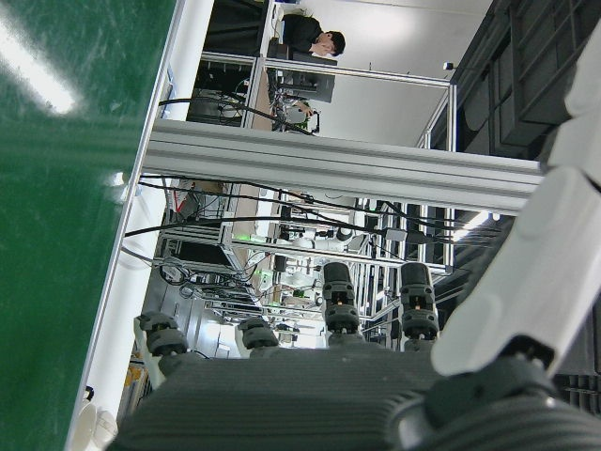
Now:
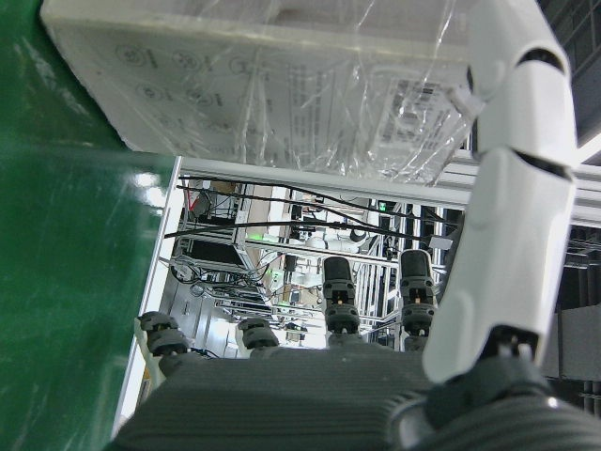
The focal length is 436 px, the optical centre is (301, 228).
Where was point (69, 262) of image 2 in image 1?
[26, 248]
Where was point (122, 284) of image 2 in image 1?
[83, 271]
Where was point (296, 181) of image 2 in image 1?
[259, 179]
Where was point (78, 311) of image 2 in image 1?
[37, 292]
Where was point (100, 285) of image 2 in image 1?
[58, 270]
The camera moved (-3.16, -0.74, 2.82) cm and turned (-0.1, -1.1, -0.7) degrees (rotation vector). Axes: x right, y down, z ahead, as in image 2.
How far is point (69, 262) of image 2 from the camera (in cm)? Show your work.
Match in image 1: (26, 248)
Lens distortion: small
With the camera's turn undone = (26, 248) rotated by (0.1, 1.1, 0.7) degrees = (37, 244)
Shift in x = 37 − 69 = -32 px
Pixels from centre = 37 − 301 = -264 px
Depth = (focal length × move right − pixels from centre × move ahead) / shift = (436 × (-3.16) − (-264) × 2.82) / (-32) = (-1377.76 − (-744.48)) / (-32) = -633.28 / (-32) = 19.8 cm
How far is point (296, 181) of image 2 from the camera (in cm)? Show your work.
Match in image 1: (259, 179)
Lens distortion: small
With the camera's turn undone = (259, 179) rotated by (0.1, 1.1, 0.7) degrees = (268, 178)
Shift in x = 268 − 296 = -28 px
Pixels from centre = 268 − 301 = -33 px
Depth = (focal length × move right − pixels from centre × move ahead) / shift = (436 × (-3.16) − (-33) × 2.82) / (-28) = (-1377.76 − (-93.06)) / (-28) = -1284.7 / (-28) = 45.9 cm
